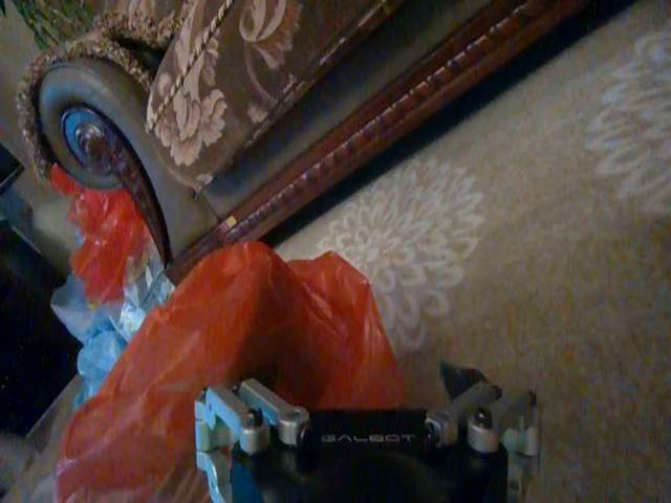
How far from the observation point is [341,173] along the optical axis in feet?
2.60

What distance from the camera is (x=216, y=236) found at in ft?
3.11

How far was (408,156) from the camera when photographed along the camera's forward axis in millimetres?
838

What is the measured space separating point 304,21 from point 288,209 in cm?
36.3

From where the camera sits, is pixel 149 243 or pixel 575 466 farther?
pixel 149 243

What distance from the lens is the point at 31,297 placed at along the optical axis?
1822mm

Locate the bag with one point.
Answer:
(241,346)

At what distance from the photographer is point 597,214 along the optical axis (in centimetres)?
43.6

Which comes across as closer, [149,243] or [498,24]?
[498,24]

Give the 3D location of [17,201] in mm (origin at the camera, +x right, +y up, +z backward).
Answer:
(-1877, 245, -1974)

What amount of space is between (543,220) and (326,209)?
58.8cm

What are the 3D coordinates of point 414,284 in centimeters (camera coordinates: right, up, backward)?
(13.0, -3.4, -58.2)

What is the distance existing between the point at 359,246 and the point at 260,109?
0.29 metres

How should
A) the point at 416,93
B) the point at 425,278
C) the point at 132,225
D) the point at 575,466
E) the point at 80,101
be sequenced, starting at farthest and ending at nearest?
the point at 132,225
the point at 80,101
the point at 416,93
the point at 425,278
the point at 575,466

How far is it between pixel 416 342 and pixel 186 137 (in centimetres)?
56.7

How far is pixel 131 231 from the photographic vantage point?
1076mm

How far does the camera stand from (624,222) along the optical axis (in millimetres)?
406

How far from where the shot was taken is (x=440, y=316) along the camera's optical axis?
1.668ft
